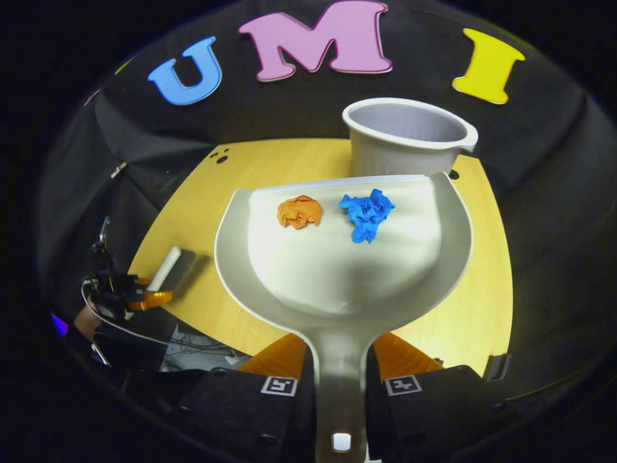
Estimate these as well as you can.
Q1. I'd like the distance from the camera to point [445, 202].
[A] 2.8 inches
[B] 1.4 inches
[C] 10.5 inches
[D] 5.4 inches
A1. D

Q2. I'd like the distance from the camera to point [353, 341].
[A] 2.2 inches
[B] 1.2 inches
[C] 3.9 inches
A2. C

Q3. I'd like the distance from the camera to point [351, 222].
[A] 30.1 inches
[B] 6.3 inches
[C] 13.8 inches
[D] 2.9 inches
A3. B

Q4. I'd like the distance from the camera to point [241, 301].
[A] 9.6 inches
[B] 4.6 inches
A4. B

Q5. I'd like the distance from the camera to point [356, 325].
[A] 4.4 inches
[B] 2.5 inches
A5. A

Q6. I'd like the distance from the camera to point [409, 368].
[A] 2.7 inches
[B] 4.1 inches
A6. A

